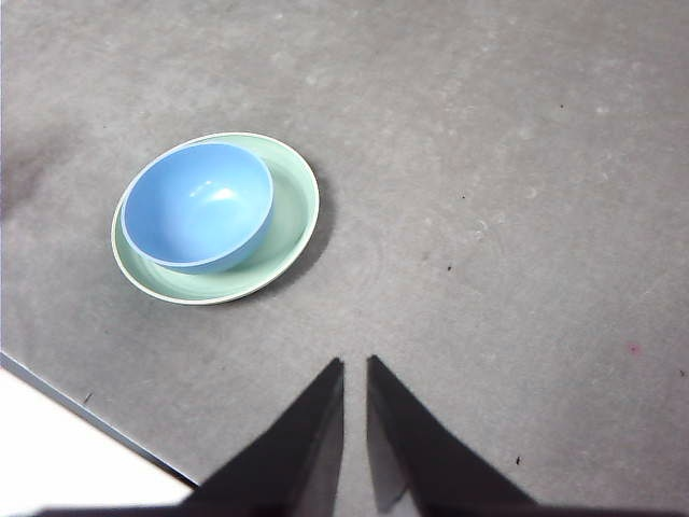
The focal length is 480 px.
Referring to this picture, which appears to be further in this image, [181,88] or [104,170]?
[181,88]

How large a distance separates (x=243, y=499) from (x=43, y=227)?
0.538 m

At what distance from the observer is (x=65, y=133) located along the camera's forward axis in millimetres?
573

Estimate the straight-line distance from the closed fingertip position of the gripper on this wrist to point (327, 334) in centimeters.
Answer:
29.9

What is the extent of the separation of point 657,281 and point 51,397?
1.729ft

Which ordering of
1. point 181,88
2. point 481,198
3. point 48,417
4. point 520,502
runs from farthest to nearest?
point 181,88 → point 481,198 → point 48,417 → point 520,502

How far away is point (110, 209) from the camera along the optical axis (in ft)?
1.676

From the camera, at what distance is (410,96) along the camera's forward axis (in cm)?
55.5

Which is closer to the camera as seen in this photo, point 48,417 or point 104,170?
point 48,417

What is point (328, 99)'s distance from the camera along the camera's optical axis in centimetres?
56.5

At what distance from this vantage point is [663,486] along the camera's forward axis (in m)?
0.343

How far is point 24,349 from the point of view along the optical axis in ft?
1.433

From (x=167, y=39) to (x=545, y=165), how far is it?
50.6 centimetres

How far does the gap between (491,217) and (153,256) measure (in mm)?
310

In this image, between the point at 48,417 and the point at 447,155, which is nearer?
the point at 48,417

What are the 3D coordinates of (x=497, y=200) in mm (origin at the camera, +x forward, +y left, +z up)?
(474, -141, 55)

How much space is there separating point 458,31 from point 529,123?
6.70 inches

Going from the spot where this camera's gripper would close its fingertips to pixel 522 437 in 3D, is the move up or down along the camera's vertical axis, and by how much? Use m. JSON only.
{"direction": "down", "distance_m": 0.106}

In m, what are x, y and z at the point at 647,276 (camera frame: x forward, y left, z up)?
(0.422, -0.255, -0.017)

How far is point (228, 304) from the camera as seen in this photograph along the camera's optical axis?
0.443 m

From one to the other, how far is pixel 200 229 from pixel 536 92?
1.284ft

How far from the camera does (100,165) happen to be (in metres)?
0.542

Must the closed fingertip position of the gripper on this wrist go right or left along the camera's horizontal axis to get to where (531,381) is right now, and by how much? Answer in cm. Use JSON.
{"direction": "right", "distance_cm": 14.0}

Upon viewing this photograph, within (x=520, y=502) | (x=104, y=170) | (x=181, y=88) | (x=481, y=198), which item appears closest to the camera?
(x=520, y=502)

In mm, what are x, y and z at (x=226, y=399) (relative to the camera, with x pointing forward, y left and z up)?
(400, 104, -117)

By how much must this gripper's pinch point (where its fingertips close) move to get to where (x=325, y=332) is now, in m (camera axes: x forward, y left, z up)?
(0.298, 0.025, -0.036)

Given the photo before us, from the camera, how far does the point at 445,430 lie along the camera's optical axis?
0.283 feet
